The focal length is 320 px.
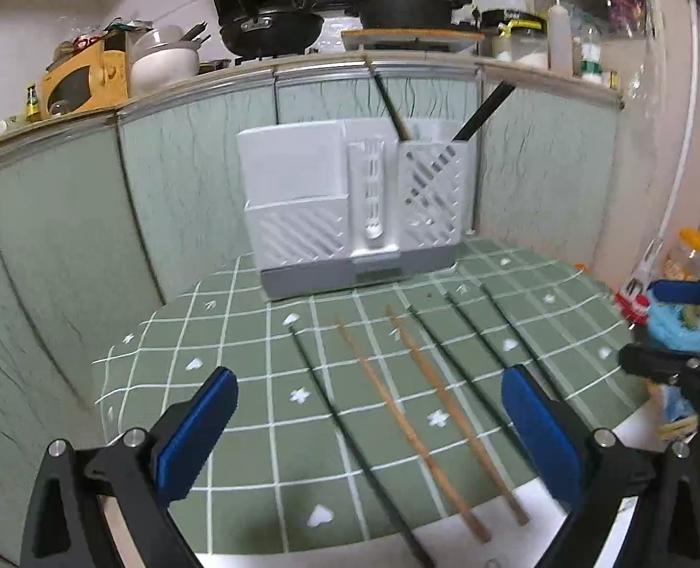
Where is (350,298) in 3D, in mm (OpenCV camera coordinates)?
(0, 16, 353)

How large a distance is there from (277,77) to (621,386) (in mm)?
773

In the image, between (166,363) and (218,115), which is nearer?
(166,363)

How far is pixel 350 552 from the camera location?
5.39 inches

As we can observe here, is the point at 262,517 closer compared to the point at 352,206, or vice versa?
the point at 262,517

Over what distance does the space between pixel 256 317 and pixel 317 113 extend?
1.627 ft

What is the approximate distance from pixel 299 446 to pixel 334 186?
241mm

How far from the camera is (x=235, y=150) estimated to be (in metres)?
0.659

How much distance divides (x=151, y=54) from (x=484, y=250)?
847 millimetres

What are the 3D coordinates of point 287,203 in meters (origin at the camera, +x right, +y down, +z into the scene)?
(-0.062, -0.079, 0.303)

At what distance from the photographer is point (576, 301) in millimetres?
317

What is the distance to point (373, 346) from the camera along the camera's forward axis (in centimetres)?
28.6

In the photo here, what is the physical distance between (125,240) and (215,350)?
0.661 meters

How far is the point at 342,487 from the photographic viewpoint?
17.6cm

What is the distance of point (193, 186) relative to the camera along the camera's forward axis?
2.301ft

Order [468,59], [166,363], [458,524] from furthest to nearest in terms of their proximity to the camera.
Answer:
[468,59]
[166,363]
[458,524]

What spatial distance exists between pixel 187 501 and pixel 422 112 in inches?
29.10

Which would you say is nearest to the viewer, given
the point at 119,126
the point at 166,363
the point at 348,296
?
the point at 166,363

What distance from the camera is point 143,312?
789 millimetres

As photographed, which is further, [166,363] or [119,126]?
[119,126]

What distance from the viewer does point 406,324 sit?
1.016ft

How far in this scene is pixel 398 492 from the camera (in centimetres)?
17.0

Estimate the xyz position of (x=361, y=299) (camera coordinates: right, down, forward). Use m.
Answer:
(0.012, 0.017, 0.349)
